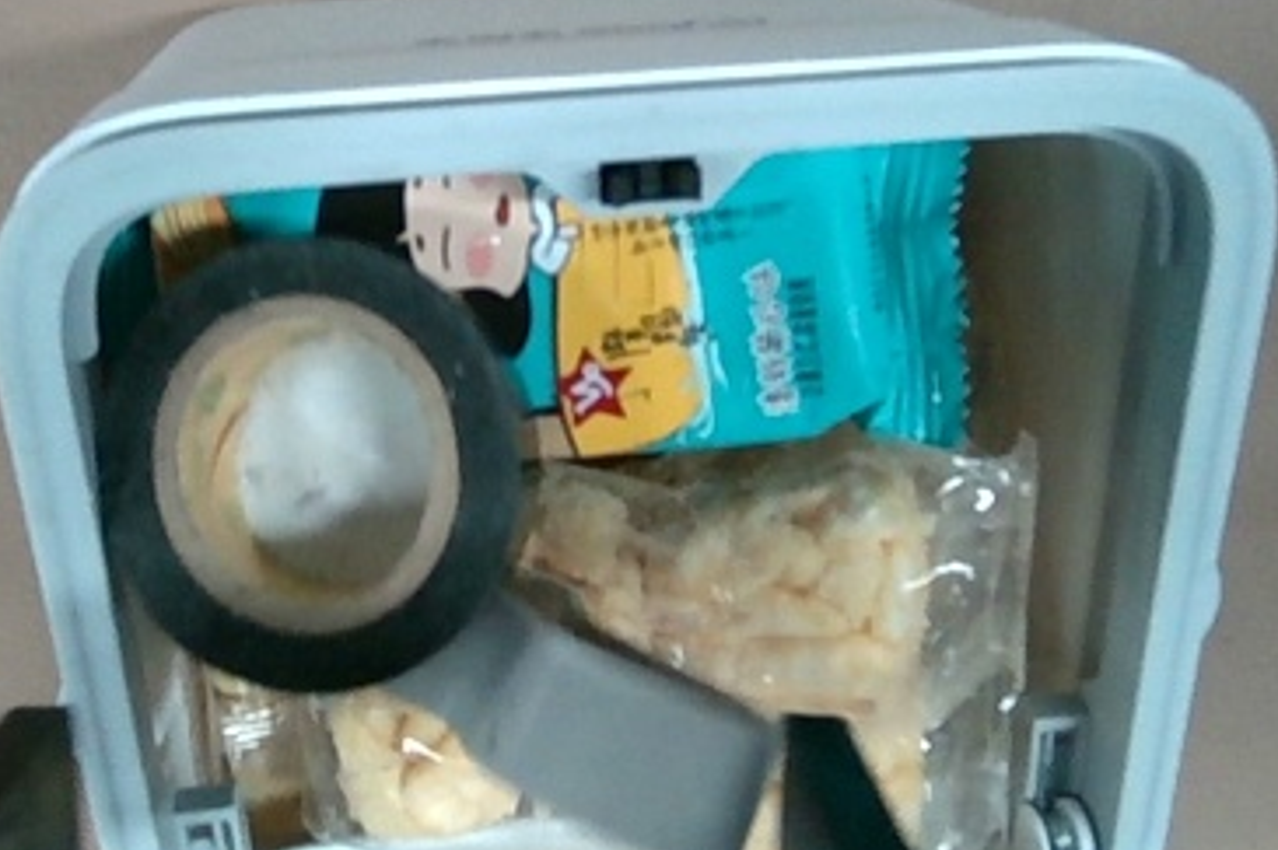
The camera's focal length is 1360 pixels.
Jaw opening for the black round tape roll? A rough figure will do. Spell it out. Five centimetres.
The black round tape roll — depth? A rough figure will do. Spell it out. Sixteen centimetres.
